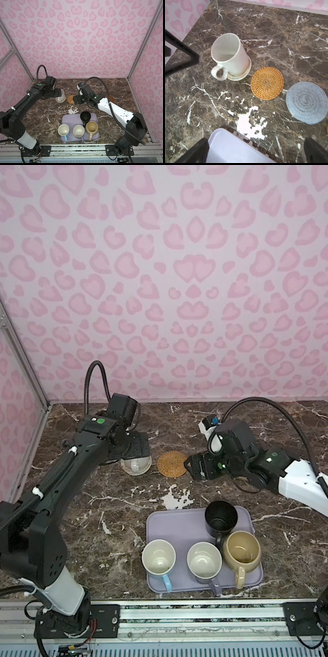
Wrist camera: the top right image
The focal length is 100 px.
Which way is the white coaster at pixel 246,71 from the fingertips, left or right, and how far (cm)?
left: 2.7
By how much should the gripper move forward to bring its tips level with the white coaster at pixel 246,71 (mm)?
267
